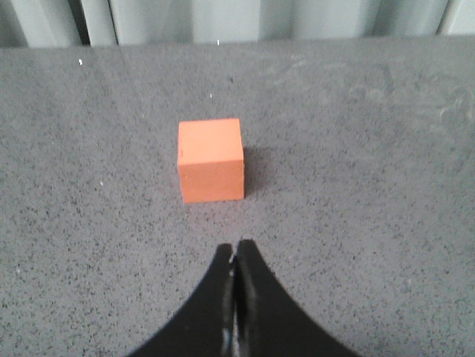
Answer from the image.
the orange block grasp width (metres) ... 0.06
